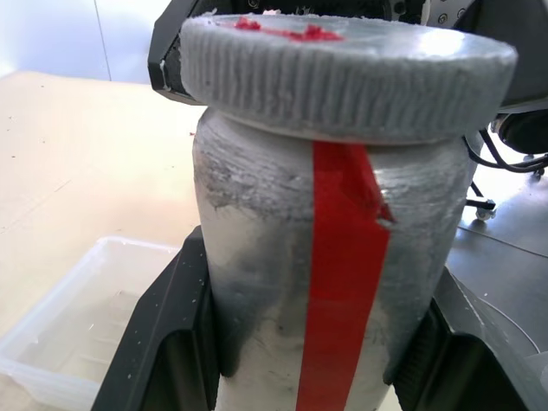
How much more depth does the surface at <29, 395> have than the surface at <246, 382>? Answer in a sentence. Answer: Subtracting the depth of the surface at <246, 382> from that of the surface at <29, 395> gives 127 millimeters.
How far away does the surface at <235, 378> sit from the point where this was shot? Answer in a sentence. Answer: The surface at <235, 378> is at a depth of 72 millimeters.
What's the camera depth reading for the surface at <173, 54>? Answer in a sentence. Answer: The surface at <173, 54> appears at a camera distance of 83 millimeters.
Determine whether the surface at <357, 387> is positioned at a distance of less than 200 millimeters from the camera. Answer: yep
Depth to the surface at <356, 349>, please. Answer in a sentence. Answer: The distance from the camera to the surface at <356, 349> is 60 millimeters.
Depth estimate for the surface at <283, 382>, please. Answer in a sentence. Answer: Looking through the camera, the surface at <283, 382> is about 66 millimeters away.
I'm wondering how far the surface at <173, 54> is from the surface at <283, 382>. Answer in a sentence. Answer: The vector from the surface at <283, 382> to the surface at <173, 54> has a length of 78 millimeters.
